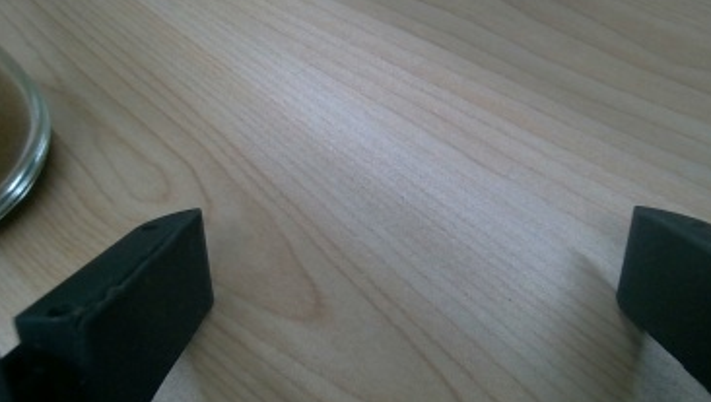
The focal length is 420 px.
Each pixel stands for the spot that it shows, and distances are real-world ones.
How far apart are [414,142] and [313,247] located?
0.042 metres

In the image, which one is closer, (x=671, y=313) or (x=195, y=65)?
(x=671, y=313)

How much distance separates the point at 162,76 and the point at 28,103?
3.6 centimetres

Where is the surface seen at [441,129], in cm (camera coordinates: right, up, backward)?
(2.6, 2.1, -12.4)

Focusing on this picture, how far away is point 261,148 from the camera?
12.3 centimetres

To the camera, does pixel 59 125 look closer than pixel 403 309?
No

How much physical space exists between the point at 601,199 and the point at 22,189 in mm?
153

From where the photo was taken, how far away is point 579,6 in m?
0.145

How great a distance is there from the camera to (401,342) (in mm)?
98

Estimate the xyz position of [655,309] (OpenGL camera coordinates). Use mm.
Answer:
(55, -20, -75)

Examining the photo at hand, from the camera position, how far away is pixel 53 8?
152 millimetres

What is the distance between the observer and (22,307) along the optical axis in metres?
0.105

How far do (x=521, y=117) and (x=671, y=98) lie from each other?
49mm

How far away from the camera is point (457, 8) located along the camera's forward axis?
146mm

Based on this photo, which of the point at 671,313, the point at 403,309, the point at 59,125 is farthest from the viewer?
the point at 59,125

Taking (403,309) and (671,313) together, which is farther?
(403,309)

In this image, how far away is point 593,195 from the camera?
0.369 ft

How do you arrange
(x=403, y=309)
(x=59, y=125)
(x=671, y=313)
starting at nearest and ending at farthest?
(x=671, y=313)
(x=403, y=309)
(x=59, y=125)

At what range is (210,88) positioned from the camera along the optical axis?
0.134 meters

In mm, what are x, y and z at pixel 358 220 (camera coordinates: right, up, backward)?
(1, -5, -112)

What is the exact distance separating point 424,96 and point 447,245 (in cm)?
4.9

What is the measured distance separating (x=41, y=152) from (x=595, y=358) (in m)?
0.149

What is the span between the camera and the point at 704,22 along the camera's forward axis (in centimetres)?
14.0
